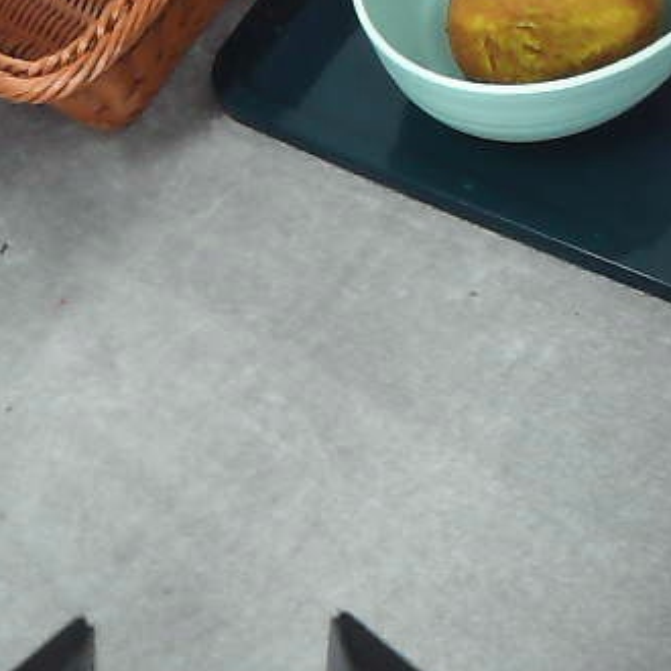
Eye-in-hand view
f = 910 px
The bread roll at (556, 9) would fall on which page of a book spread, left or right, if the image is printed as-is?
right
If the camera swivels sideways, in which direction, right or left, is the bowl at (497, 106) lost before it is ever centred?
left
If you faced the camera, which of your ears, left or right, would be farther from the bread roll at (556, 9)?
right
